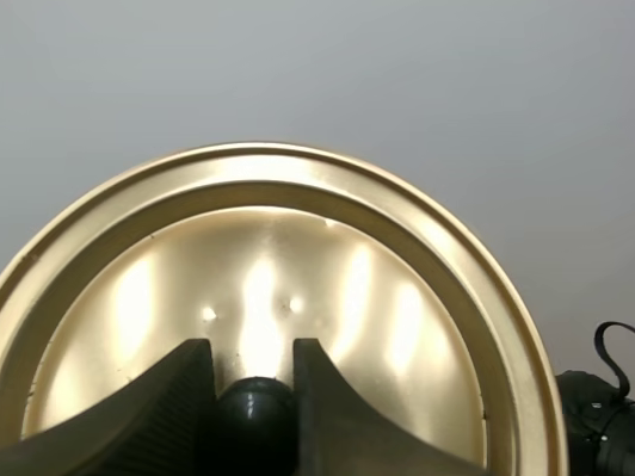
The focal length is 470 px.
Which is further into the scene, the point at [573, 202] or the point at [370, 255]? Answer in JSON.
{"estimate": "point at [573, 202]"}
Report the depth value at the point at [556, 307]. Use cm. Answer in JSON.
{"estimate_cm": 52.7}
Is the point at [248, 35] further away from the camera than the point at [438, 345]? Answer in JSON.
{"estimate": true}
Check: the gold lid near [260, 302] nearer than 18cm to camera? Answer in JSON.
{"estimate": true}
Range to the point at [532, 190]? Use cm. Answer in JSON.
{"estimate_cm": 45.6}
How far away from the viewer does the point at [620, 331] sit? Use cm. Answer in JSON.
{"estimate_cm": 54.4}
